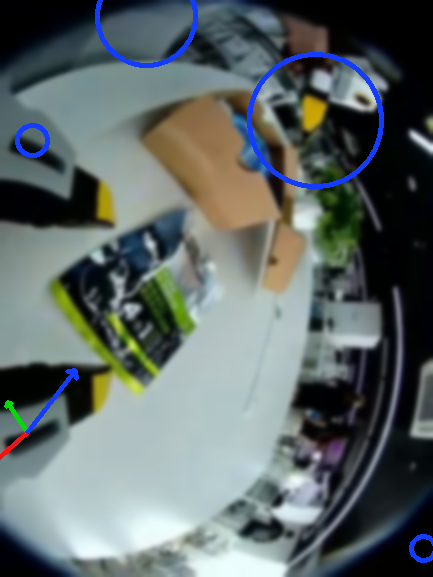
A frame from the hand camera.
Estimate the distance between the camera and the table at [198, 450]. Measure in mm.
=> In this image, the depth of the table at [198, 450] is roughly 217 mm.
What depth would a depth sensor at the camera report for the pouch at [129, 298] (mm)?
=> The pouch at [129, 298] lies at roughly 145 mm from the camera.
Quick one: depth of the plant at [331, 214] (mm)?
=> Seen from the camera, the plant at [331, 214] lies at a depth of 491 mm.
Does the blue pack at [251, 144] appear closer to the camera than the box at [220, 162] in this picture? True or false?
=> False
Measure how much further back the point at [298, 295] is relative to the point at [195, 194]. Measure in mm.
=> Behind the point at [195, 194], at a greater camera distance, sits the point at [298, 295], by 471 mm.
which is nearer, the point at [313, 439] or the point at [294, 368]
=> Of the point at [313, 439] and the point at [294, 368], nearest the camera position is the point at [294, 368].
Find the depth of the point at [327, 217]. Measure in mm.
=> In camera coordinates, the point at [327, 217] has a depth of 497 mm.
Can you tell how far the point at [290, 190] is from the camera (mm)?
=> Along the camera's viewing axis, the point at [290, 190] is 399 mm out.
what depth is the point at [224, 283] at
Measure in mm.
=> Along the camera's viewing axis, the point at [224, 283] is 254 mm out.
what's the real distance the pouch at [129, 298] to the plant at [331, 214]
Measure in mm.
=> Straight-line distance, the pouch at [129, 298] to the plant at [331, 214]: 665 mm.
